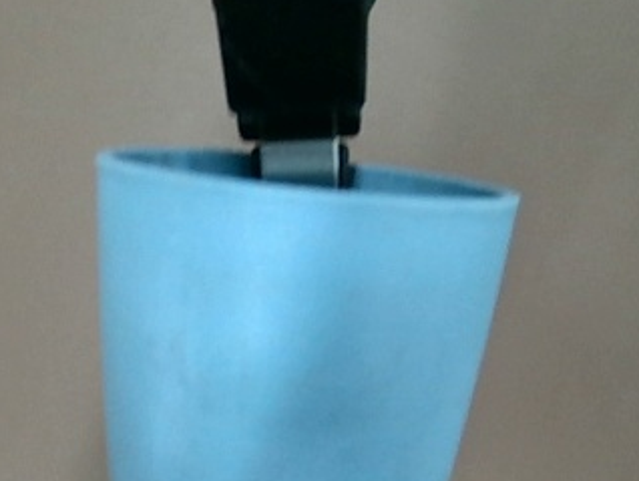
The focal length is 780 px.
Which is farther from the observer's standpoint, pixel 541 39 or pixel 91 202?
pixel 541 39

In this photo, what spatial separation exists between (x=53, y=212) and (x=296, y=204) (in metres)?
0.497

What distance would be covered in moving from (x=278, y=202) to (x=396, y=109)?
0.513 metres

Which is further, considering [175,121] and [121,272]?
[175,121]

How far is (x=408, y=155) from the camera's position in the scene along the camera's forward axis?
2.005ft

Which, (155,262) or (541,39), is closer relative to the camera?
(155,262)

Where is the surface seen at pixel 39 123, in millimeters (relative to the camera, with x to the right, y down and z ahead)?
(-213, -88, 591)

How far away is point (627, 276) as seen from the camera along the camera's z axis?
604 mm

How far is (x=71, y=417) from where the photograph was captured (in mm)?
540

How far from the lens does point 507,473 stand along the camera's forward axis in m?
0.559

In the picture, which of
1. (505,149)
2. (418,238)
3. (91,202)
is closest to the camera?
(418,238)

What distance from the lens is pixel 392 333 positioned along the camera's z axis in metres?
0.128

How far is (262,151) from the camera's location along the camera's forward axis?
17.5 cm

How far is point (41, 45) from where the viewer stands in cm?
60.7

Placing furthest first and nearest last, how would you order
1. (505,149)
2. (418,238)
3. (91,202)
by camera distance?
(505,149) > (91,202) > (418,238)

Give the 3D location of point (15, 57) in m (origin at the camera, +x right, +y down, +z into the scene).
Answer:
(-0.234, -0.139, 0.602)

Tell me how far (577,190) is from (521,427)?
188 millimetres

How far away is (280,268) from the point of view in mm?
122

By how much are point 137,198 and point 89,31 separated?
0.528m

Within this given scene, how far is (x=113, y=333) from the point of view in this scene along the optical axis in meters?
0.143

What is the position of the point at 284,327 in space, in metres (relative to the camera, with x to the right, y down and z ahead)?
(-0.006, 0.014, 0.125)

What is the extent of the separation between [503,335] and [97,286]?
30.3 cm

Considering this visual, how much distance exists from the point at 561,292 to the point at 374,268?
504 mm
